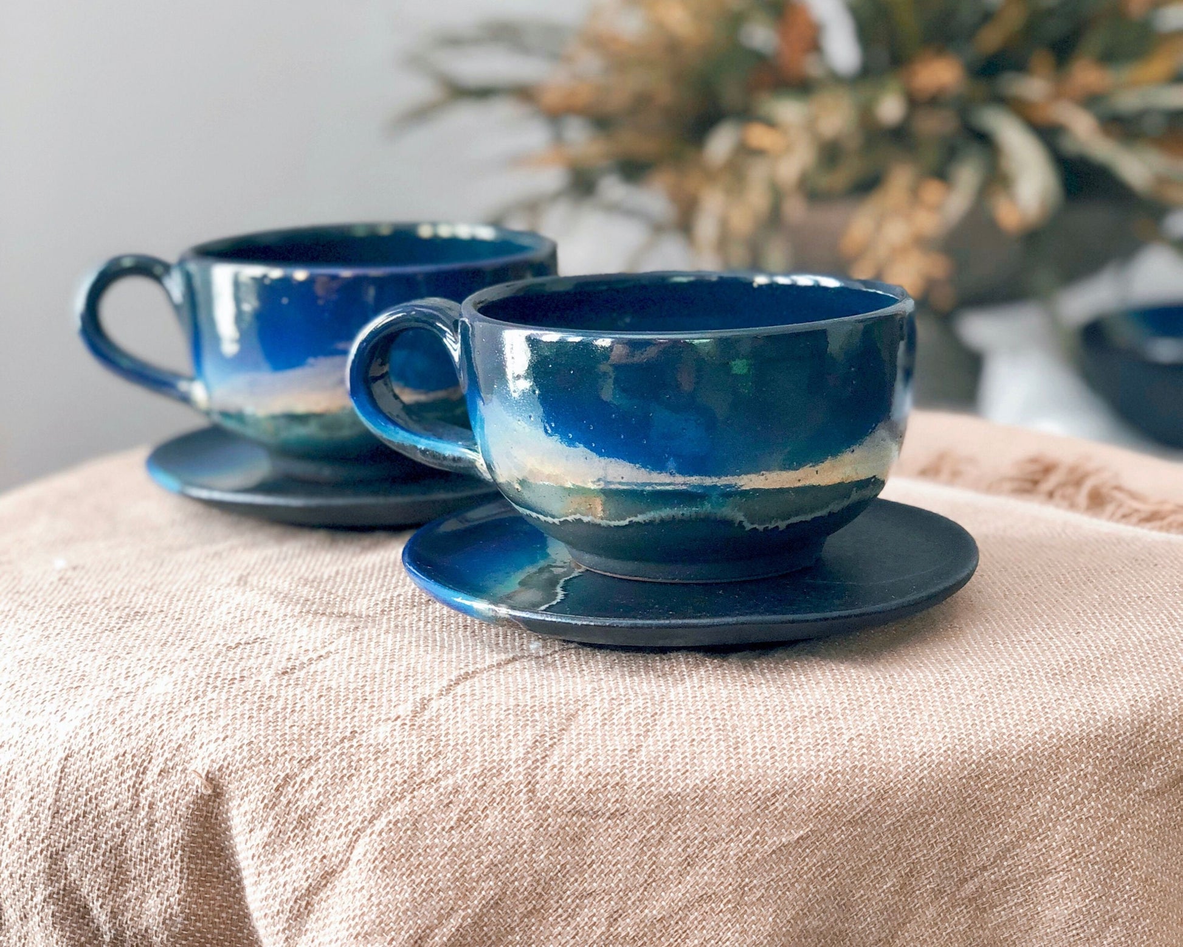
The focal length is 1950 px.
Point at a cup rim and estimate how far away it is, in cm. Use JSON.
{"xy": [689, 277], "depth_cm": 55.7}
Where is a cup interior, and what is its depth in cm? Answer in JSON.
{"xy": [681, 302], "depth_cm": 56.0}
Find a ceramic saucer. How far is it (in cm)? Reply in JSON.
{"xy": [691, 613], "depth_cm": 47.2}
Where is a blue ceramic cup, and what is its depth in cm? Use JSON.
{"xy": [666, 410], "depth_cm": 46.7}
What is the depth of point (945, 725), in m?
0.449
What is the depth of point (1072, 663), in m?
0.475
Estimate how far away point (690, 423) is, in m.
0.467
